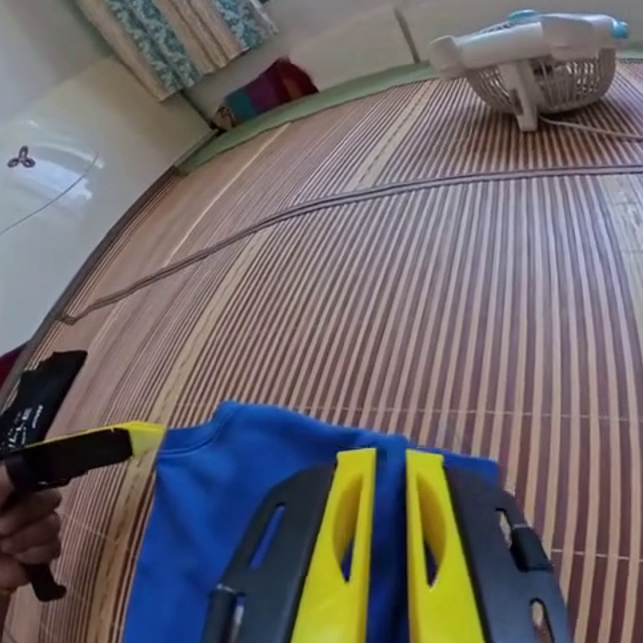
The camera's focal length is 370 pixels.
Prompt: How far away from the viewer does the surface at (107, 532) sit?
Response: 38.4 centimetres

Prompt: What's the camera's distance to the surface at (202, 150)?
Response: 190.3 centimetres

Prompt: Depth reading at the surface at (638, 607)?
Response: 11.3 centimetres

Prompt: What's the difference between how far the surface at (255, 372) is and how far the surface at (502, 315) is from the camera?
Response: 11.0 centimetres

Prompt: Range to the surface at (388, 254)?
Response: 45.3 centimetres

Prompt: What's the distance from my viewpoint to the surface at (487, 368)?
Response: 28.0 centimetres

